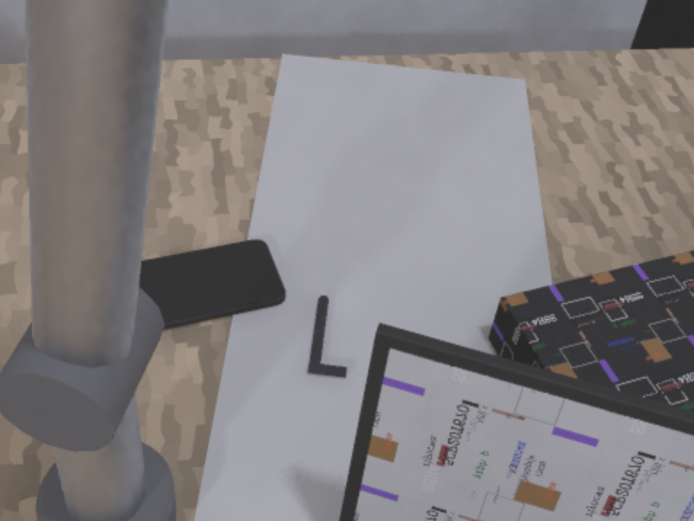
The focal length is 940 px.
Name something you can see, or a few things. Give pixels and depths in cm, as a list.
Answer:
- phone [213, 283]: 75.4 cm
- hex key [317, 344]: 72.3 cm

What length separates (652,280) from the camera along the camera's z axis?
738 mm

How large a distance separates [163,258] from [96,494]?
256 mm

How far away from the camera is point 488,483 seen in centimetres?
53.5

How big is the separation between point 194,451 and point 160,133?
347 mm

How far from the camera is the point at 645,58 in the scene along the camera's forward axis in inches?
41.18

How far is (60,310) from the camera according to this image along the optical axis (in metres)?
0.429

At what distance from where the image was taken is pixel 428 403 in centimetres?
50.9

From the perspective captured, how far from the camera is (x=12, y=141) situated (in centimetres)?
86.2

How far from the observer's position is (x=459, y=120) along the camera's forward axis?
93.8 centimetres

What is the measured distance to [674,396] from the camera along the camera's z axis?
0.663 metres

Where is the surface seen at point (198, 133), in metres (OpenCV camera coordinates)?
(-0.142, -0.122, 0.893)

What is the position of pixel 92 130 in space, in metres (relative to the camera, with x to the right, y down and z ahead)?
(-0.094, -0.048, 0.346)
